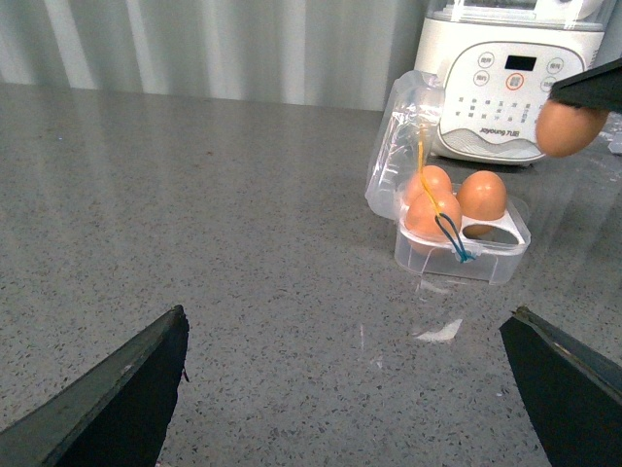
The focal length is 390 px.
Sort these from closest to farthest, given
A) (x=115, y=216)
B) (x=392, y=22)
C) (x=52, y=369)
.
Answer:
(x=52, y=369), (x=115, y=216), (x=392, y=22)

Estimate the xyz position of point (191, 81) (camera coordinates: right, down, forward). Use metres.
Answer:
(-0.232, -0.309, 0.756)

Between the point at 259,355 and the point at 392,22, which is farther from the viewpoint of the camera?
the point at 392,22

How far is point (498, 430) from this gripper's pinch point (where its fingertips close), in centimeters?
15.4

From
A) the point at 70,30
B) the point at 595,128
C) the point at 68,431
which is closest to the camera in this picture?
the point at 68,431

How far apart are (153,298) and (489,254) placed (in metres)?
0.246

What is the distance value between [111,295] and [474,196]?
295 millimetres

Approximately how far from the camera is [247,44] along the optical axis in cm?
71.2

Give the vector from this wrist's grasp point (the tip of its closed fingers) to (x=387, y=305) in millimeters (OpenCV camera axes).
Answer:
(46, 26, 176)

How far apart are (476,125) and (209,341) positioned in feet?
1.332

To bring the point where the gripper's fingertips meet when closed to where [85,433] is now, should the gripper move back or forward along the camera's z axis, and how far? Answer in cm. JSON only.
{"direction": "back", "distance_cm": 4.0}

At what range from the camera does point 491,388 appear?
22.2 centimetres

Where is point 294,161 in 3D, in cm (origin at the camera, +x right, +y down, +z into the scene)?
(-2.0, -10.2, 50.7)

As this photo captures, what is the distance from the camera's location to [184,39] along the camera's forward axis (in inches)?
28.19

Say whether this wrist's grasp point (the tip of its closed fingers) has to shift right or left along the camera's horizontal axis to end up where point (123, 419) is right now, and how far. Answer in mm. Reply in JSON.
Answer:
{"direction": "left", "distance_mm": 44}

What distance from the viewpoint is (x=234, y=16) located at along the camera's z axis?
68.9cm

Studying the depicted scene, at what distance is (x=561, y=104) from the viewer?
0.247m

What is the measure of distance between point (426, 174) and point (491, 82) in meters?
0.209

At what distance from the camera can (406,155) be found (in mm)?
301

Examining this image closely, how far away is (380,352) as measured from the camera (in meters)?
0.241

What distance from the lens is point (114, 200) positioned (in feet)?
1.288

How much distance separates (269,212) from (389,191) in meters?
0.124

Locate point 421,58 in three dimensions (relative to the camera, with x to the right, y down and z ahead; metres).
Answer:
(0.144, -0.235, 0.502)

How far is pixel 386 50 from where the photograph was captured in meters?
0.693

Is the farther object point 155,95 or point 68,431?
point 155,95

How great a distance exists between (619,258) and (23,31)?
3.311 ft

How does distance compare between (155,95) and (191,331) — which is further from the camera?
(155,95)
